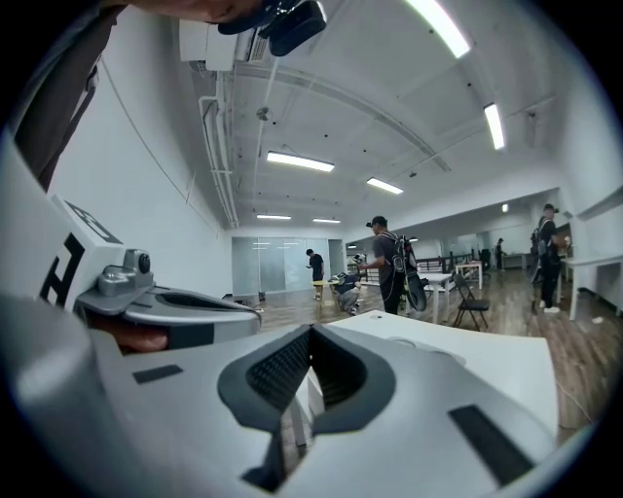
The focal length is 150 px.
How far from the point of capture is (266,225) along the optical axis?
5855 millimetres

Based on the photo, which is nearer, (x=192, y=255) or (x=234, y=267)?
(x=192, y=255)

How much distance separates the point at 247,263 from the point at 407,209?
6211 mm

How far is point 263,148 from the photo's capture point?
284.7 centimetres

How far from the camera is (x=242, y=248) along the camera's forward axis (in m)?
5.553

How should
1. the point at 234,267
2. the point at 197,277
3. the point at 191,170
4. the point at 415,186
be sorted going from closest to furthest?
the point at 191,170, the point at 197,277, the point at 415,186, the point at 234,267

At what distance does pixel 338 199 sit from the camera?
5694mm

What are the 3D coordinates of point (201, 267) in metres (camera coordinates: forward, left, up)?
(2.807, 2.471, -0.381)

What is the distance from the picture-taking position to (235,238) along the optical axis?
547.6cm

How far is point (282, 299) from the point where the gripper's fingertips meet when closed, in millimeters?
4940

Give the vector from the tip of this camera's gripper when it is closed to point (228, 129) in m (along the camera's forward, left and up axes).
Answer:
(1.555, 1.274, 1.887)

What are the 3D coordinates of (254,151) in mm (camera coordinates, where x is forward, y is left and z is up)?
(2914, 1365, 2333)

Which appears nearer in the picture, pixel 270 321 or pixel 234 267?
pixel 270 321

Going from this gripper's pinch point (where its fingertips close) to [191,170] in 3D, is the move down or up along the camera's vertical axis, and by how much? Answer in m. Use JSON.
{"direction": "up", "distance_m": 1.438}

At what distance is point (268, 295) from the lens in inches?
210.12

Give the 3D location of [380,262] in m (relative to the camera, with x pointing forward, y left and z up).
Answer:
(1.573, -0.758, -0.127)

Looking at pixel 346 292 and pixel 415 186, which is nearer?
pixel 346 292

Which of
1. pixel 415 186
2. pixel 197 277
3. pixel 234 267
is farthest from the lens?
pixel 234 267

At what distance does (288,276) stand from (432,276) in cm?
504.9

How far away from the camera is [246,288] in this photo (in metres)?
5.468

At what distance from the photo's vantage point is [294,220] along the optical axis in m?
6.156

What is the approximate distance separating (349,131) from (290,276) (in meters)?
5.272

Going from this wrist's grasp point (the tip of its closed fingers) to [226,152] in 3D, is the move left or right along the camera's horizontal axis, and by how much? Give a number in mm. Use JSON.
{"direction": "left", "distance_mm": 1351}

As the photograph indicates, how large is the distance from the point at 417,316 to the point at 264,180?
16.808 ft

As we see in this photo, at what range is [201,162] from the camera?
2283mm

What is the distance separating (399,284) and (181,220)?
10.510 ft

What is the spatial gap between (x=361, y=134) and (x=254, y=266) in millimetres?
5503
